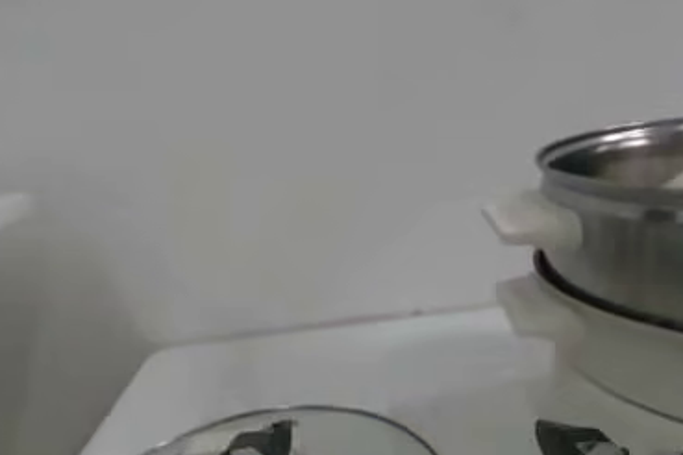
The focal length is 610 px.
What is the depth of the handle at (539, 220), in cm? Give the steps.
Real span ≈ 5.6 cm
Opposite edges: (487, 220), (580, 220)
Apparent span = 580 − 487 = 93 px
Depth = focal length × real span / apparent span = 610 × 5.6 / 93 = 36.7 cm
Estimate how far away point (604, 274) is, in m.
0.335
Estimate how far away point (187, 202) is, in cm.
68.2
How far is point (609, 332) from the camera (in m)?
0.340
